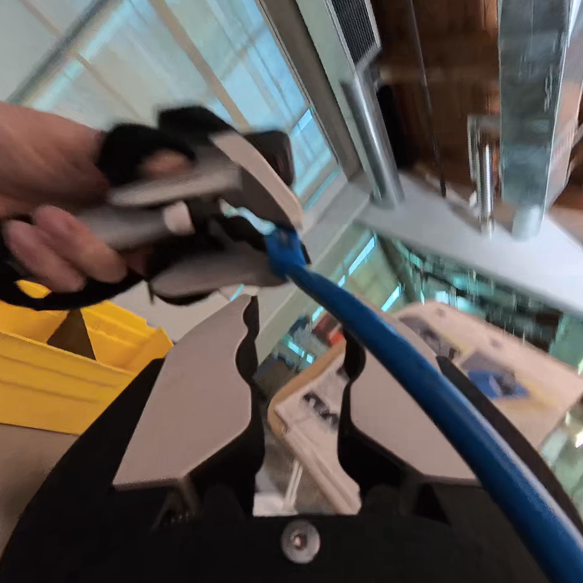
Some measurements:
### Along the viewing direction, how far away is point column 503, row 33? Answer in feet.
5.4 feet.

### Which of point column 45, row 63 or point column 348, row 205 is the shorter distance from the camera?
Point column 45, row 63.

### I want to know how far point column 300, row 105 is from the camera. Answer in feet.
11.0 feet.

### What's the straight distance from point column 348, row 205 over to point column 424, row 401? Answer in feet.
13.0 feet.

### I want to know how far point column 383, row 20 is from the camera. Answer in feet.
9.4 feet.

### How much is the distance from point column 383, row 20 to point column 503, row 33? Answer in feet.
5.2 feet.

